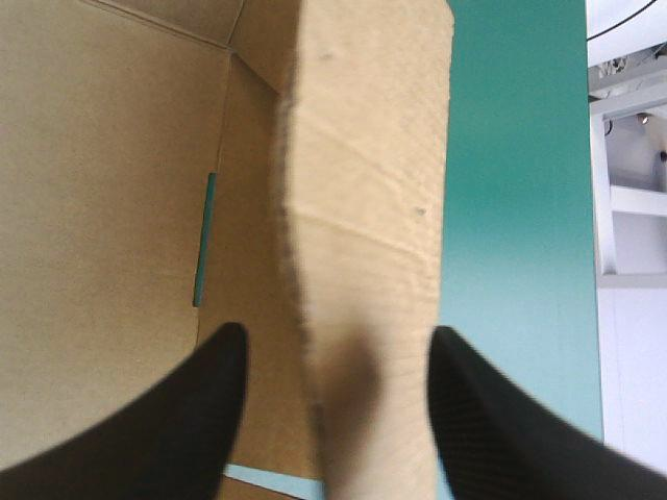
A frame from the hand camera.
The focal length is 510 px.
(1) what in-plane offset gets the end effector aligned with the brown cardboard box at column 132, row 98 in the wrist cam view
Reply in plain English.
Solution: Shift 8.3 centimetres to the left and 4.7 centimetres up.
(2) From the tips of the fingers, how far forward along the approach axis is the brown cardboard box at column 132, row 98? Reply in plain English.
Solution: The brown cardboard box at column 132, row 98: 11.2 centimetres.
